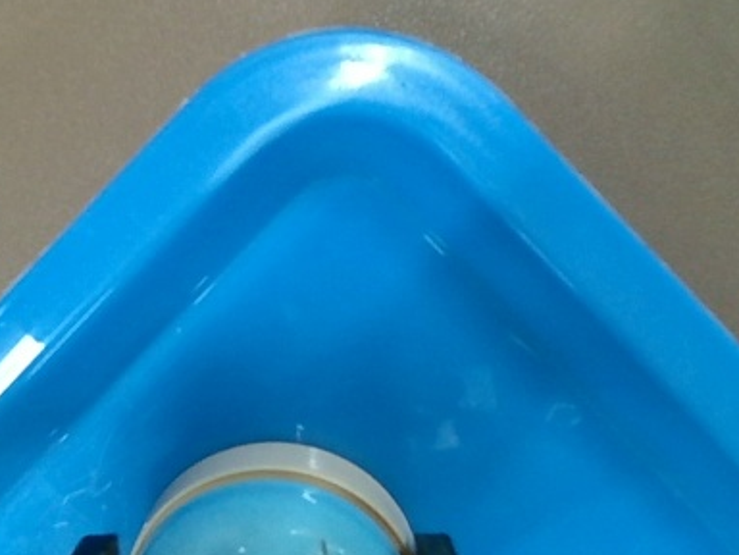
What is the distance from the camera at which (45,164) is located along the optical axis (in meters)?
0.156

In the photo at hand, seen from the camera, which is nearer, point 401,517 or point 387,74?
point 387,74

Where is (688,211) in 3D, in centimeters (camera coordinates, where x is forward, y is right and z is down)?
(16.5, 6.8, -1.4)

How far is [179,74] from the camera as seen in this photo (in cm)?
15.5

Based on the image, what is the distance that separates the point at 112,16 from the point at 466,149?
0.267 feet

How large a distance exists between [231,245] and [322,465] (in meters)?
0.049

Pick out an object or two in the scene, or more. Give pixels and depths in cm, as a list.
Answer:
- blue bell (272, 530): 13.0 cm

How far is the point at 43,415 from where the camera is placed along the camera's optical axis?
0.144 metres

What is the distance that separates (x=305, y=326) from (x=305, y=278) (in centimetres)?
1.0

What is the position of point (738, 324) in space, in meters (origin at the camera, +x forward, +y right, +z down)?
(0.168, 0.080, 0.010)

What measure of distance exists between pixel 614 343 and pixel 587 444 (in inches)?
1.43

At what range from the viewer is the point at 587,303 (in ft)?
0.441

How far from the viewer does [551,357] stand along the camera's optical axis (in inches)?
6.28

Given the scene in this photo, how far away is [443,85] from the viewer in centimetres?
12.8

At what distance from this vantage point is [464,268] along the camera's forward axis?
6.13 inches

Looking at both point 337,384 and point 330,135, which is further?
point 337,384

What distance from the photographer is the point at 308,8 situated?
155 mm
